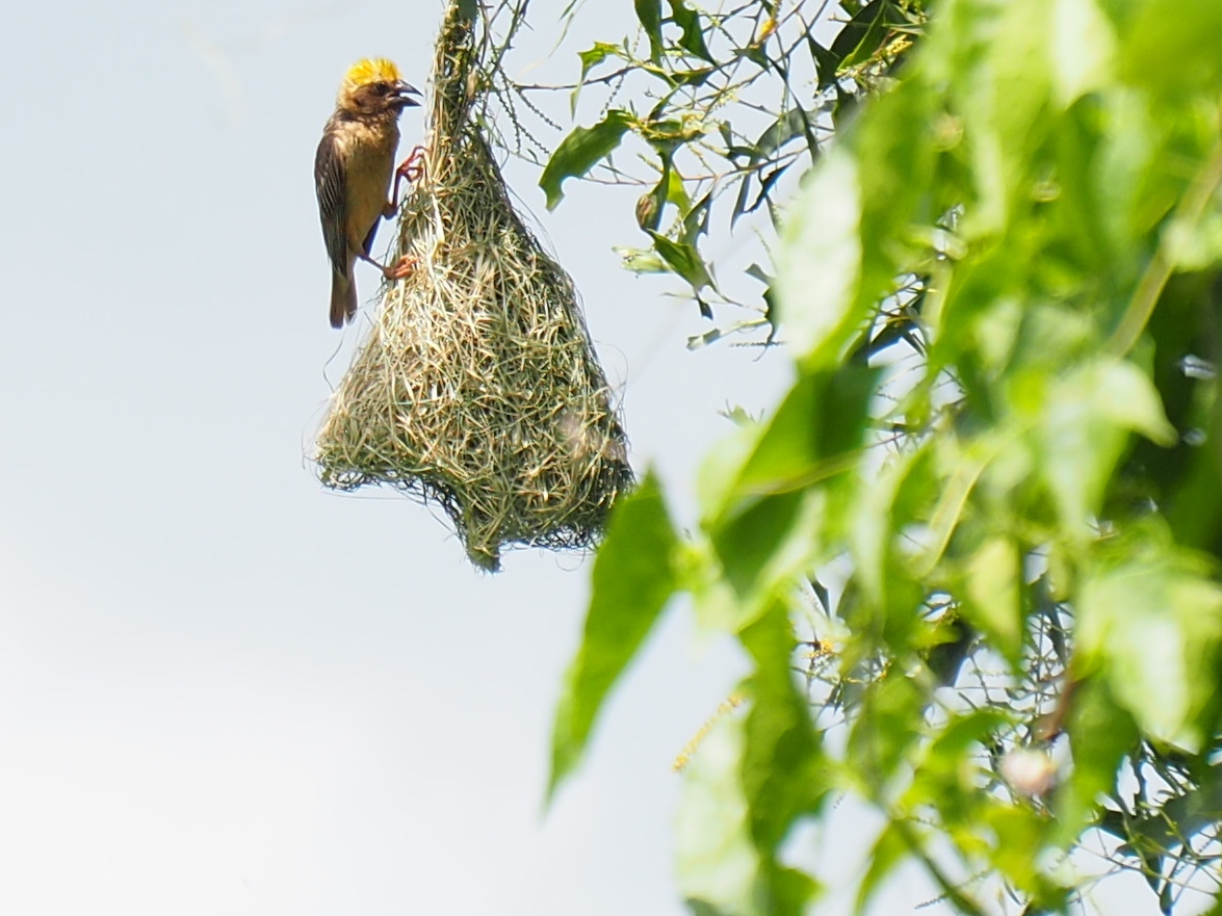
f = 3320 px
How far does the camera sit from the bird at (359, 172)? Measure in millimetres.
1691 millimetres
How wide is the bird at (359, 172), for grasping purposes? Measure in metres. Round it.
0.05 metres
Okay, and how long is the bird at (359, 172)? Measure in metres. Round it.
0.14 metres
